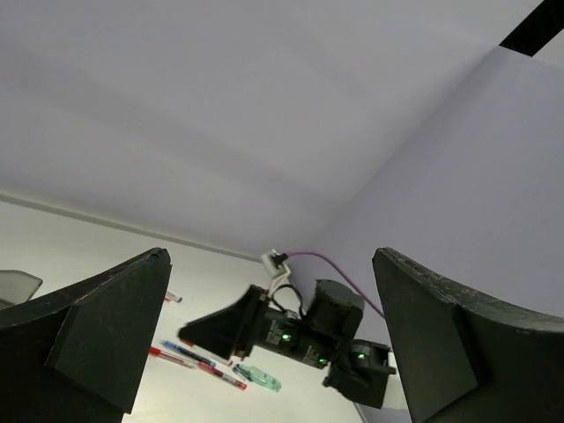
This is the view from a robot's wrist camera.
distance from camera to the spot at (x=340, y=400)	87 cm
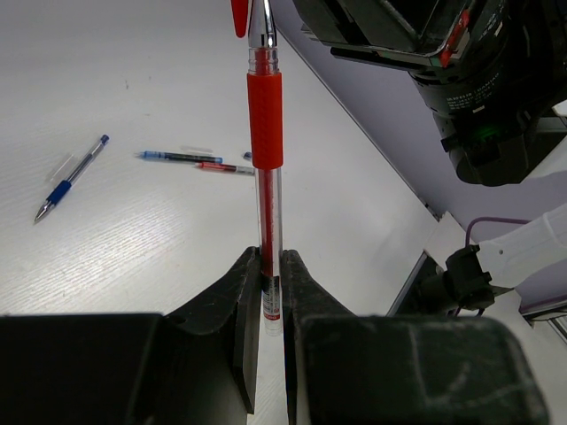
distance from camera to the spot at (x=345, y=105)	85 cm
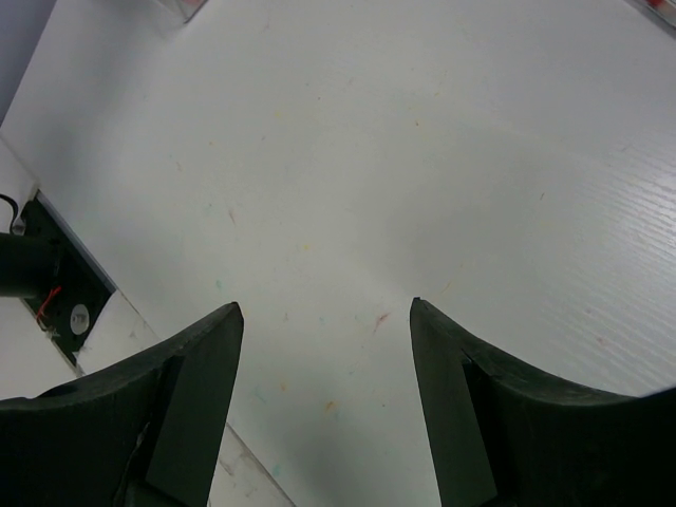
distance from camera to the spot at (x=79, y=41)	48 cm
